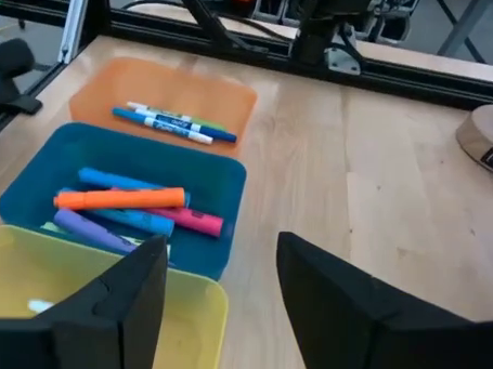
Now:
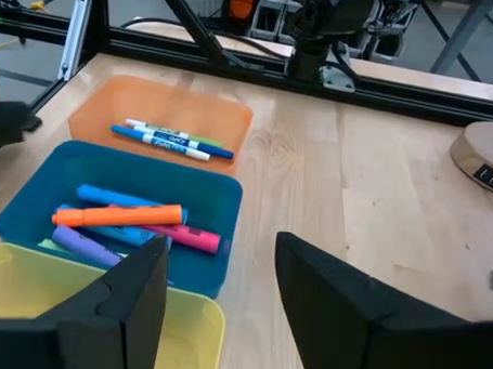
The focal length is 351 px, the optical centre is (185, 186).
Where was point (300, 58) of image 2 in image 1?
[305, 40]
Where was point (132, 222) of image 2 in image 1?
[134, 205]
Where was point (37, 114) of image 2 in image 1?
[37, 97]
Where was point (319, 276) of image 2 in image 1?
on the gripper
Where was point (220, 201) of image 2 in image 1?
[223, 184]
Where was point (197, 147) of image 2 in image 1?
[200, 130]
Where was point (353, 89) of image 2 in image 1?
[359, 71]
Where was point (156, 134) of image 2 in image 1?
[158, 117]
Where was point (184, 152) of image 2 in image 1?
[186, 135]
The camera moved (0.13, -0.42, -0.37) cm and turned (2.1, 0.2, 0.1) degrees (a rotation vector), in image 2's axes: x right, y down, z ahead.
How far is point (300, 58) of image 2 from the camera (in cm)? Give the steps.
In image 1: (305, 40)
Lens distortion: small
Corrected for the turn = (305, 40) rotated by (-2.1, -0.2, -0.1) degrees = (302, 55)
Disparity in y = 55 − 58 = -3 px, too small to triangulate
Estimated depth ≈ 54.9 cm
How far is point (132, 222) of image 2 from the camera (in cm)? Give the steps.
In image 1: (134, 205)
Lens distortion: small
Corrected for the turn = (134, 205) rotated by (-2.1, -0.2, -0.1) degrees = (133, 218)
Disparity in y = 218 − 222 = -4 px, too small to triangulate
Estimated depth ≈ 33.5 cm
